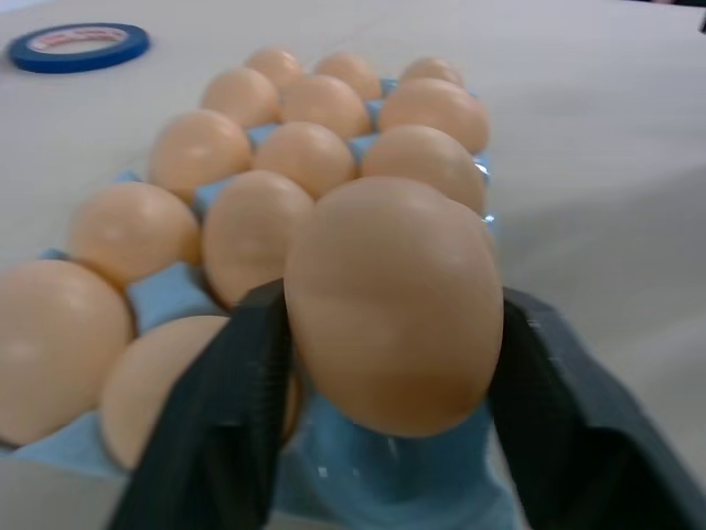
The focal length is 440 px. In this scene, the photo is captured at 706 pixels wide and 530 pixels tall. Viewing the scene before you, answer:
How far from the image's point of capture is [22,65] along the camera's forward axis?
364 mm

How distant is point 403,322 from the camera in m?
0.07

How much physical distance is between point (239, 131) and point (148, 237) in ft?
0.23

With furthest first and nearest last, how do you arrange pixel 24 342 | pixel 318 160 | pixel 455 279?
pixel 318 160, pixel 24 342, pixel 455 279

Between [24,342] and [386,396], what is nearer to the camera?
[386,396]

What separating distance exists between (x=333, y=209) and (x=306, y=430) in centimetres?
4.7

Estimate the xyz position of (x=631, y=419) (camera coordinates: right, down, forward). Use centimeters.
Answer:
(4.0, 2.2, 6.1)

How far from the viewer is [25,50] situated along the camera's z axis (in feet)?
1.24

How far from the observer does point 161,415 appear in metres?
0.06

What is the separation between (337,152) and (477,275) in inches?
4.05

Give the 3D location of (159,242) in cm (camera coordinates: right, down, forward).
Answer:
(-5.8, -0.7, 13.1)

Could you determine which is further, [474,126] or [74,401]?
[474,126]

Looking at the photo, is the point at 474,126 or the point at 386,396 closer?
the point at 386,396

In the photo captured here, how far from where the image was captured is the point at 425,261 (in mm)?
73

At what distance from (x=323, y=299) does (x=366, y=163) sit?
85 millimetres

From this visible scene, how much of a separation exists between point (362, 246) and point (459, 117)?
0.13 m

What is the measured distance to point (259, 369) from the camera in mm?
64

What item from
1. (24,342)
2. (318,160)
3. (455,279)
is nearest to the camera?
(455,279)

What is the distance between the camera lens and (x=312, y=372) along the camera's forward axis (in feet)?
0.27

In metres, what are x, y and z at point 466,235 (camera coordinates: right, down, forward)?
(0.020, -0.006, 0.077)

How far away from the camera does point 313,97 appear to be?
20.2 cm

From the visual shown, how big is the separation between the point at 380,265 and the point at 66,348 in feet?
0.27

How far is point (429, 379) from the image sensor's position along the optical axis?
7.3cm
